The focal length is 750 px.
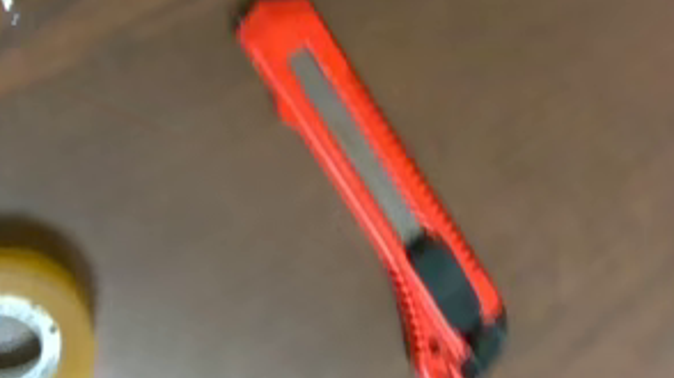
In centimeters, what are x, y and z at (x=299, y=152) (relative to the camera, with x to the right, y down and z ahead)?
(-1.3, -1.2, 24.3)

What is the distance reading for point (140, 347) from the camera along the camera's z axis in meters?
0.23

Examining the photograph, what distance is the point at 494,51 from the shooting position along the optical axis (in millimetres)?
262

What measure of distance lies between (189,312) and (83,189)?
0.175 feet

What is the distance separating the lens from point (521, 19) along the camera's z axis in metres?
0.26

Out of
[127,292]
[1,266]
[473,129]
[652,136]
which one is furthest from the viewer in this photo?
[652,136]

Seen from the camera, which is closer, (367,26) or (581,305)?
(367,26)

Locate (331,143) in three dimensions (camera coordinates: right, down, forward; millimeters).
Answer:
(-3, -14, 238)

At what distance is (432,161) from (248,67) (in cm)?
7.0

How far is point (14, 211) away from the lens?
0.21 metres

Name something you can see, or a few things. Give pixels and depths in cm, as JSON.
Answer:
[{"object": "red cutter", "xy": [372, 193], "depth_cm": 24.6}]

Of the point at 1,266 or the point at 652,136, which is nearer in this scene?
the point at 1,266

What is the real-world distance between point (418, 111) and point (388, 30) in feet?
0.09

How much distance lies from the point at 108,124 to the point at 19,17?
0.04 metres

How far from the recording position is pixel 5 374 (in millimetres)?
212

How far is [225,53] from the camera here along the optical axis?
23.0 cm

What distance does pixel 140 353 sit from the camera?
235 mm

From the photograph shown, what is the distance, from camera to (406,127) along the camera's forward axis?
25.5 cm
